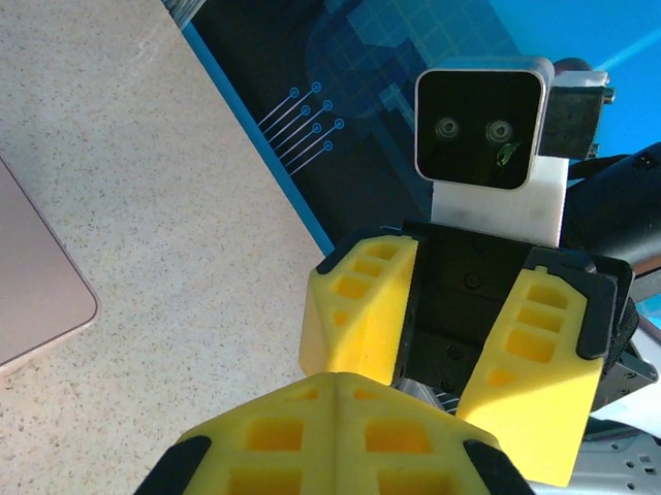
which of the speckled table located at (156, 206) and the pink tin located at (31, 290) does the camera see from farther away The speckled table.
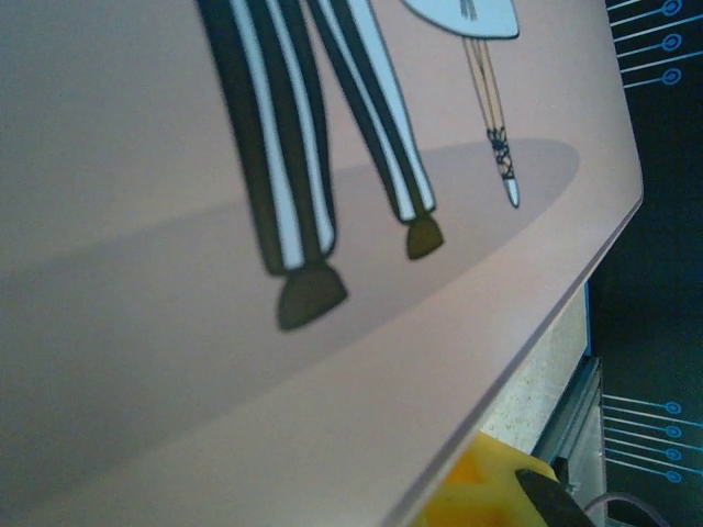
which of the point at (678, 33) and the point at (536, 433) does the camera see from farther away The point at (678, 33).
